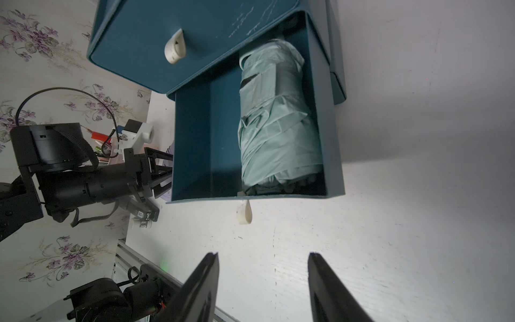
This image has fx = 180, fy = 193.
Distance from the fingertips to the bottom drawer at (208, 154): 7.5 in.
